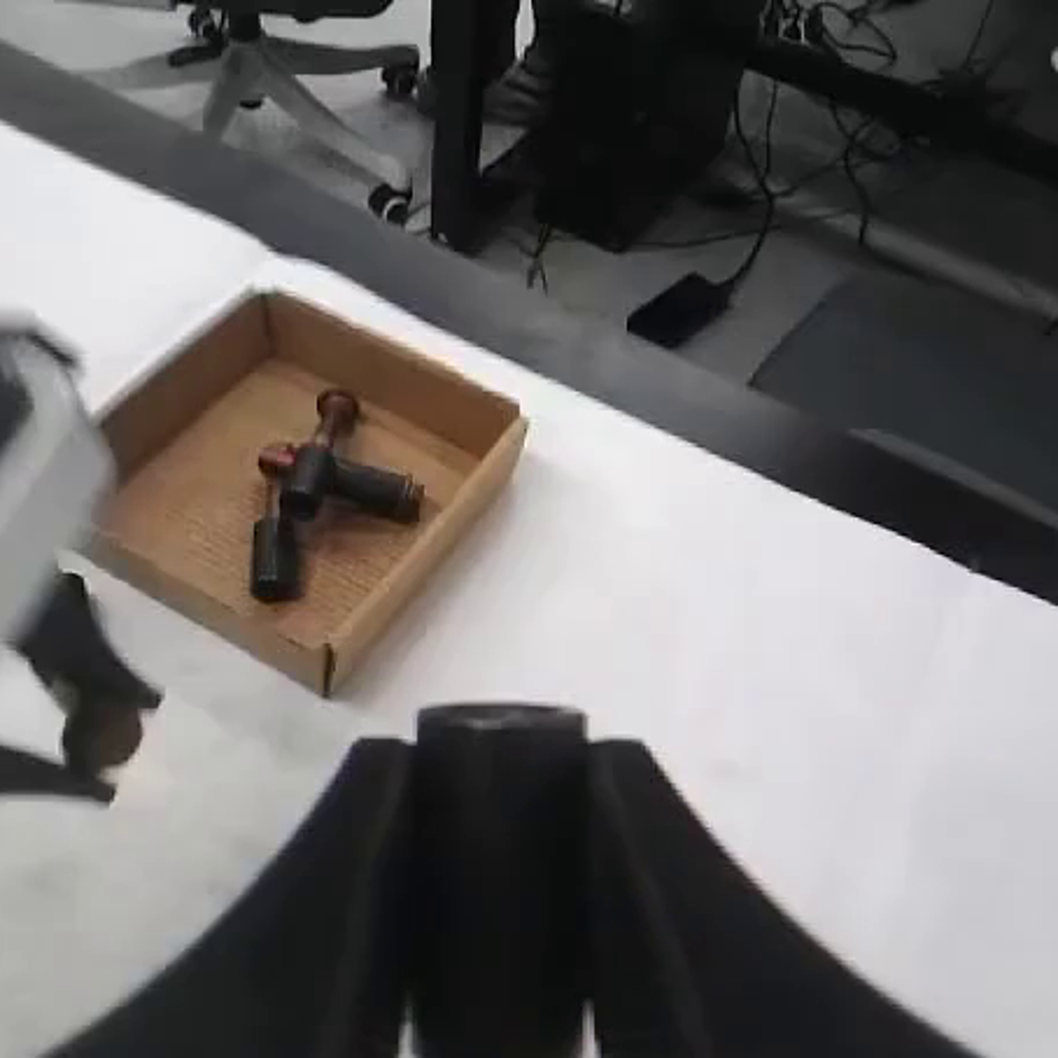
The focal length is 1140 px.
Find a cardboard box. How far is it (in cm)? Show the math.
Position in the image: (238, 395)
Endpoints: (139, 387), (439, 561)
Size in pixels = √((439 - 139)² + (561 - 387)²) = 347 px
Real size ≈ 15.5 cm
Distance from the camera = focal length · real size / size in pixels = 1140 · 15.5 / 347 = 50.9 cm
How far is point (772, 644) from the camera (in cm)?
49.5
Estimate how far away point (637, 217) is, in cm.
178.7
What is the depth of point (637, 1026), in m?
0.091
